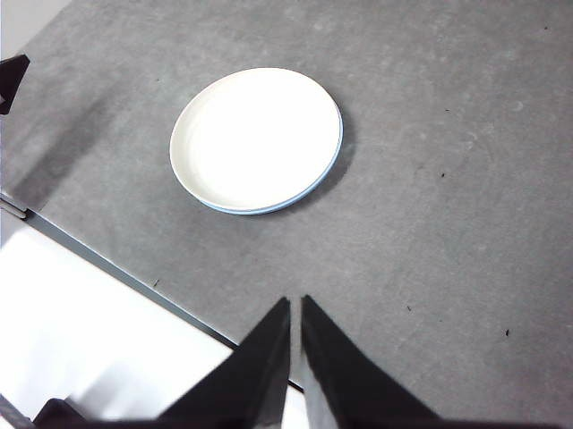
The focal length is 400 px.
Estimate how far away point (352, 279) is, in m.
0.397
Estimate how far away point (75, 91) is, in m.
0.630
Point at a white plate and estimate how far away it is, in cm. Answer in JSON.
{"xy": [255, 138], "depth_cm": 49.4}
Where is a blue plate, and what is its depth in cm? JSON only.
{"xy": [334, 160], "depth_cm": 43.8}
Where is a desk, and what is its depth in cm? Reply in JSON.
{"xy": [448, 178], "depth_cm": 42.3}
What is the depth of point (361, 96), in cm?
50.0
